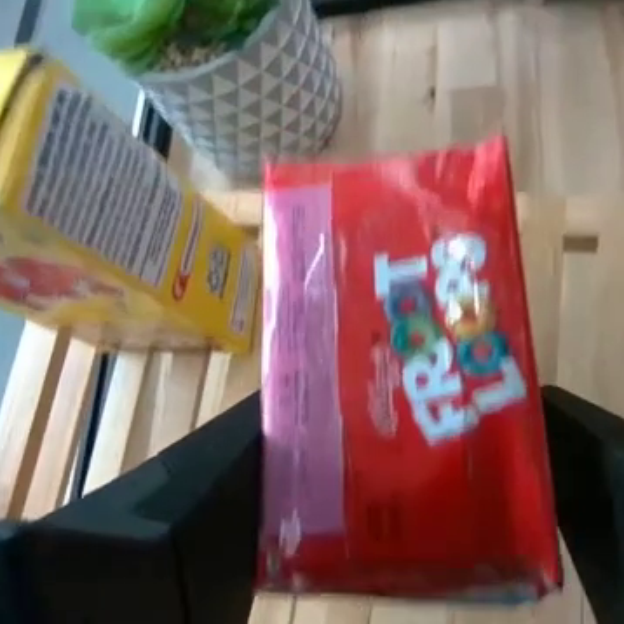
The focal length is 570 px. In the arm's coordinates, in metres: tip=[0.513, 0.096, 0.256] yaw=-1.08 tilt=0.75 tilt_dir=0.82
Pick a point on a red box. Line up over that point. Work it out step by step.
Red box: at (410, 516)
Going straight down, the gripper lands at: (418, 413)
Gap right in the image: about 0.003 m
Gap up in the image: about -0.020 m
Image right, in the arm's axes = (cos(yaw), sin(yaw)) = (cos(-1.08), sin(-1.08)) = (0.471, -0.882)
Image up, in the arm's axes = (-sin(yaw), cos(yaw)) = (0.882, 0.471)
Move = gap right * image right + gap up * image up = 0.003 * (0.471, -0.882) + (-0.020) * (0.882, 0.471) = (-0.016, -0.012) m
Target = tip + move = (0.513, 0.096) + (-0.016, -0.012) = (0.497, 0.084) m
Length of the move = sqrt((-0.016)^2 + (-0.012)^2) = 0.02000 m
Lined up to begin with (within 0.02 m)? 0.02000 >= 0.02, so no
